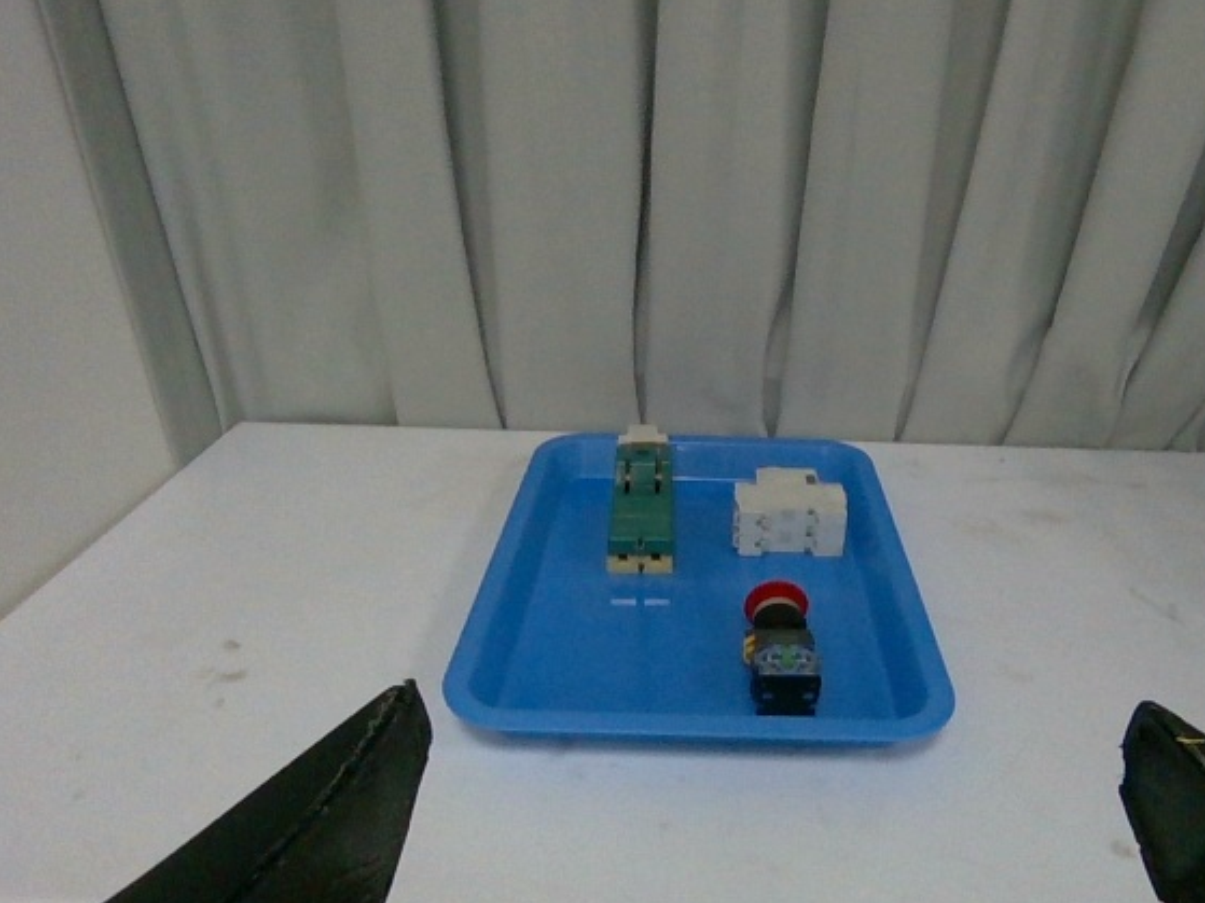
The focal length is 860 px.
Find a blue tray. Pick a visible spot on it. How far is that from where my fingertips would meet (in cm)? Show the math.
Where the fingertips would meet: at (760, 693), depth ≈ 10.2 cm
Blue tray: at (572, 649), depth ≈ 51.4 cm
Forward = object depth - fingertip depth = 51.4 - 10.2 = 41.2 cm
Right of the fingertips ≈ -7.6 cm
Down from the fingertips ≈ 6.0 cm
Straight-line distance = sqrt(forward^2 + right^2 + down^2) = sqrt(41.2^2 + (-7.6)^2 + 6.0^2) = 42.3 cm
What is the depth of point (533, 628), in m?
0.531
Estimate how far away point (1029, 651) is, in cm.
52.7
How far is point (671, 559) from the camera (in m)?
0.573
